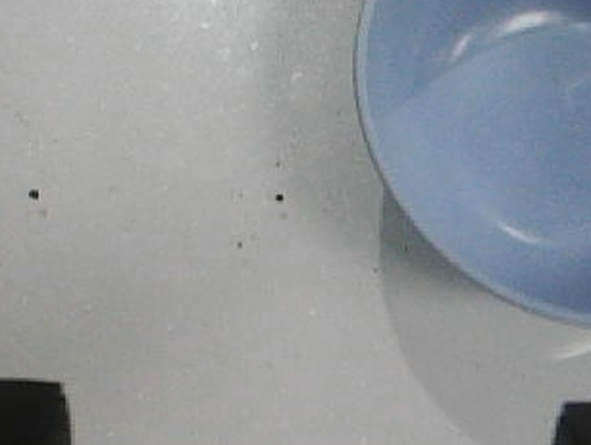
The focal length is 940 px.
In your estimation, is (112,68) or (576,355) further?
(112,68)

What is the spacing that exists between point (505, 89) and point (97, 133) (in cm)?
13.2

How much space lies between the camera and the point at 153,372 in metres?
0.289

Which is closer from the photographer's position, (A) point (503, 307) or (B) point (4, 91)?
(A) point (503, 307)

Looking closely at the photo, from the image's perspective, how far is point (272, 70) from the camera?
12.20 inches

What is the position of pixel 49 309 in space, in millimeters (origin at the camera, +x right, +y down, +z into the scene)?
(-76, 27, 294)

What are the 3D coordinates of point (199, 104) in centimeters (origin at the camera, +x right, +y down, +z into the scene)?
(-3.1, -3.8, 30.8)

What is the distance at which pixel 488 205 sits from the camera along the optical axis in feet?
0.975

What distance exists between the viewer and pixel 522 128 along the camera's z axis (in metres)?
0.301

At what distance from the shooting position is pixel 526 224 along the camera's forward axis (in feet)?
0.968

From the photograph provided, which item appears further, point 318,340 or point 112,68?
point 112,68

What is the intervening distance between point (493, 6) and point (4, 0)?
6.31 inches

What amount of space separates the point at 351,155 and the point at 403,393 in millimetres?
77

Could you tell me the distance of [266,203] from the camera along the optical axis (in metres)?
0.300

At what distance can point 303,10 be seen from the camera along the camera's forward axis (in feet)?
1.032

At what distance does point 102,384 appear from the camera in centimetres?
28.8

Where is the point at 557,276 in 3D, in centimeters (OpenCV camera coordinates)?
(7.8, 1.6, 27.8)

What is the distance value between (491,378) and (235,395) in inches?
3.07

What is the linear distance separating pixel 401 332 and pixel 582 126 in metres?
0.088

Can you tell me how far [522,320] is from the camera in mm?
289

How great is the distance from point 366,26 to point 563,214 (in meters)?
0.090
